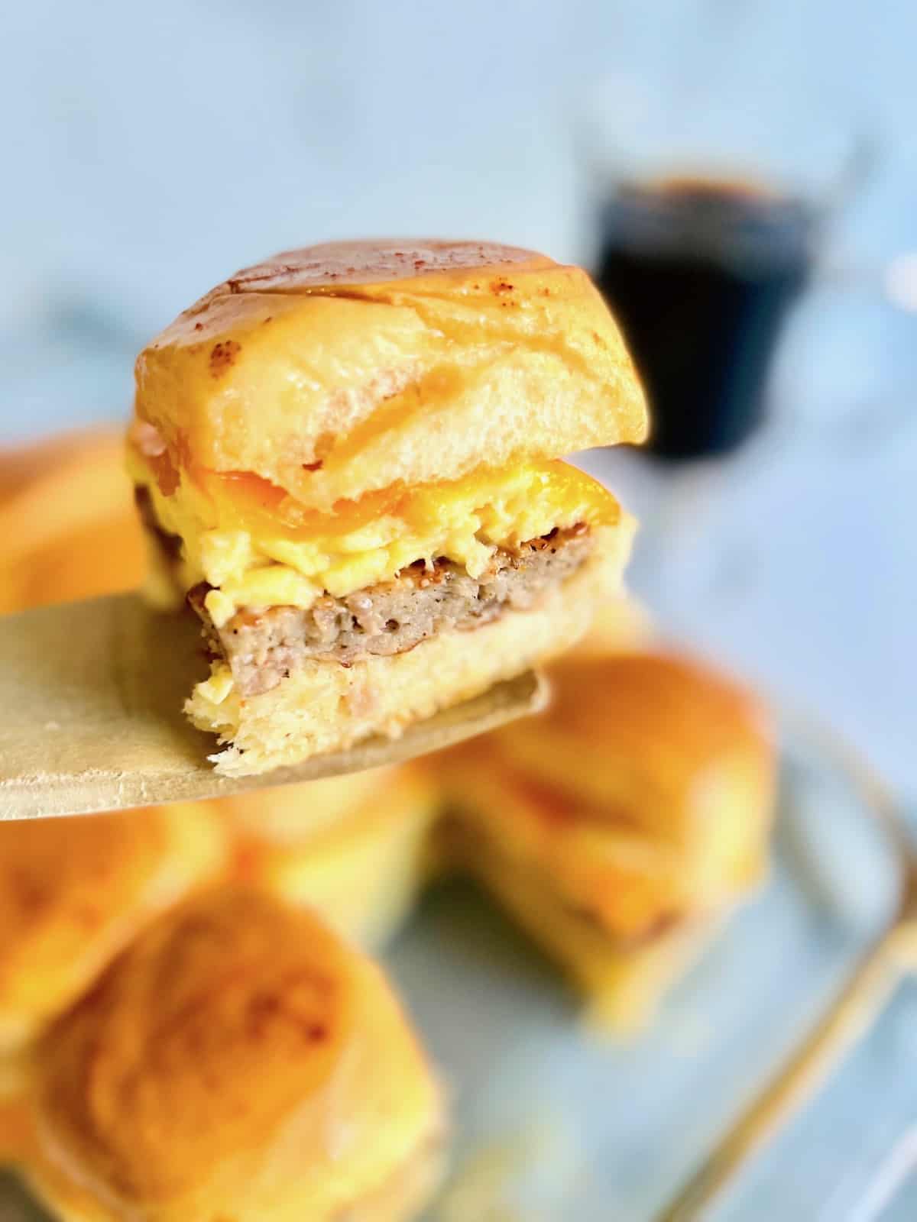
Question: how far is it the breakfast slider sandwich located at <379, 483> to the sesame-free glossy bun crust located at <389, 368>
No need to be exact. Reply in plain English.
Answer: Straight-line distance, the breakfast slider sandwich located at <379, 483> to the sesame-free glossy bun crust located at <389, 368>: 14 mm.

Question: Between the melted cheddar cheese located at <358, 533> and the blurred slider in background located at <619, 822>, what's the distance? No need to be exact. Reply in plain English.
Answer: The actual distance between the melted cheddar cheese located at <358, 533> and the blurred slider in background located at <619, 822> is close to 158 mm.

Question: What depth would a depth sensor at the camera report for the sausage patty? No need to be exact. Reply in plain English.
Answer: Looking through the camera, the sausage patty is about 214 mm away.

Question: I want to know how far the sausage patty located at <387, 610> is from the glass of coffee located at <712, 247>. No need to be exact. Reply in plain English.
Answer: Measured point to point, the sausage patty located at <387, 610> and the glass of coffee located at <712, 247> are 216 mm apart.

